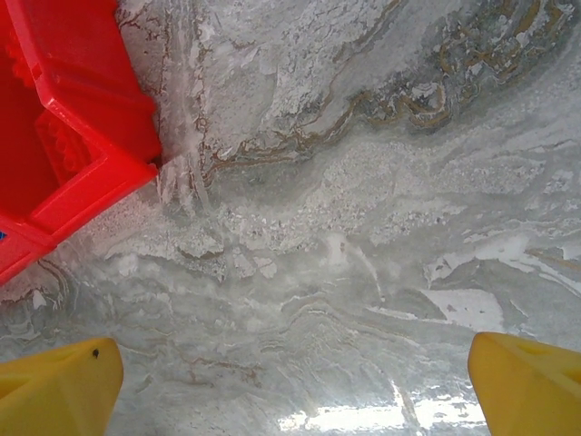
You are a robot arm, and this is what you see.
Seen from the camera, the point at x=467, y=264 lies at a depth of 16.5 centimeters.
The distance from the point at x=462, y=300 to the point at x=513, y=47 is 11.5 centimeters.
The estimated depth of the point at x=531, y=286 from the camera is 15.3 centimeters.
